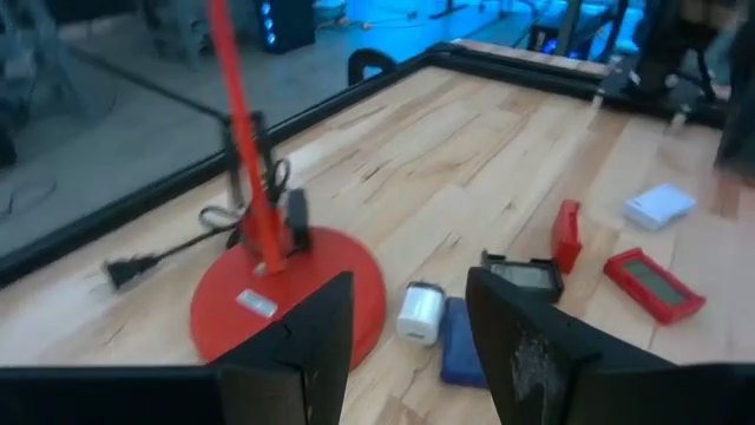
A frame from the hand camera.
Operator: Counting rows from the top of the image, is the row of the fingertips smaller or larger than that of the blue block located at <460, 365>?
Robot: Smaller.
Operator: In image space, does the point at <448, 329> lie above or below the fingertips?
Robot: Below.
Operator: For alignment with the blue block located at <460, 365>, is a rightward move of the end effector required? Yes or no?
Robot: Yes.
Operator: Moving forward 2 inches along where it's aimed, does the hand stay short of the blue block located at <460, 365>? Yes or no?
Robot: Yes.
